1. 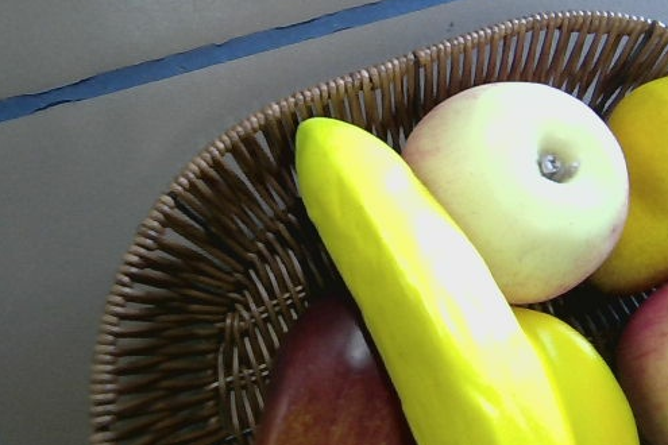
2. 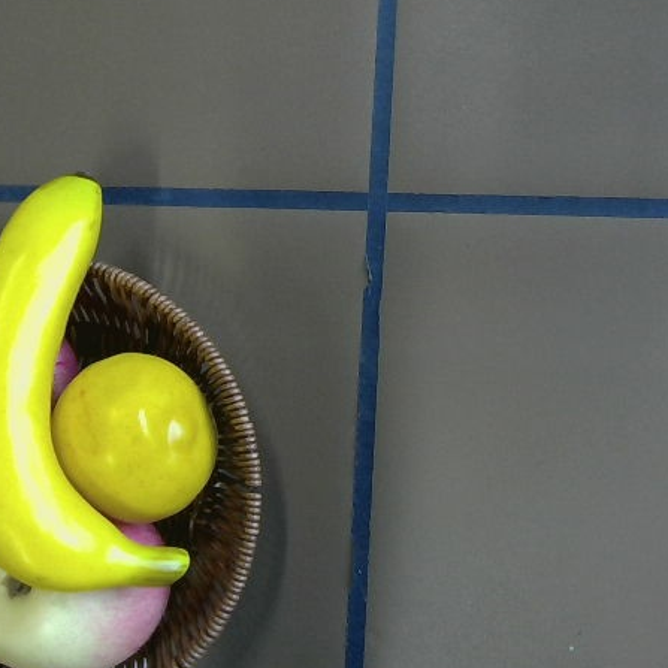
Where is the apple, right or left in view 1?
right
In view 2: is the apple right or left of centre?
left
